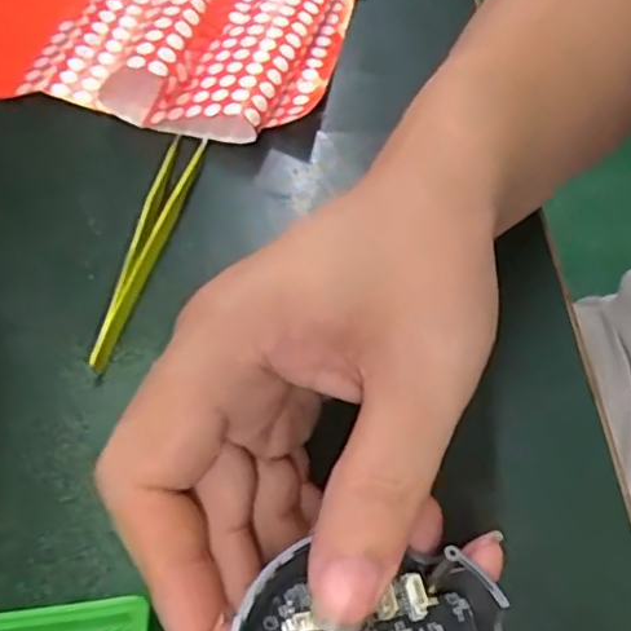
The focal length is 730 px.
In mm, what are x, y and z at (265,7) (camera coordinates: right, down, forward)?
(-23, -154, 380)

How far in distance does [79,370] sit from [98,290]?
3.6cm

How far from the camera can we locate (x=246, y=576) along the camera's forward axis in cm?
19.2

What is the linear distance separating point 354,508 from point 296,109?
0.235m

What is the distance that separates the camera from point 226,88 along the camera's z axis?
13.38 inches

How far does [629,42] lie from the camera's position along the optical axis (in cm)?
31.3

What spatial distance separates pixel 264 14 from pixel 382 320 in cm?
24.7

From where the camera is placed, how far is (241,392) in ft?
0.591

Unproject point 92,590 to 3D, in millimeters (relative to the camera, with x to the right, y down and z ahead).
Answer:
(-70, 88, 239)

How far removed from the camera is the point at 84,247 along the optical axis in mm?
312

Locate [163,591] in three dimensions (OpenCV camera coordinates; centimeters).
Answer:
(-3.5, 6.6, 17.5)

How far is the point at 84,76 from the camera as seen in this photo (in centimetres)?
36.3

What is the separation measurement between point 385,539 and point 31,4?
14.77 inches

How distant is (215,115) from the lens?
33.3 cm

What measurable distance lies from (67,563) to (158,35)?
0.735 feet

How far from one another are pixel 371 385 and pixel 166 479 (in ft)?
0.176

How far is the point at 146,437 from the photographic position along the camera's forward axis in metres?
0.174

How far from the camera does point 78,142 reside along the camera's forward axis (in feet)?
1.148
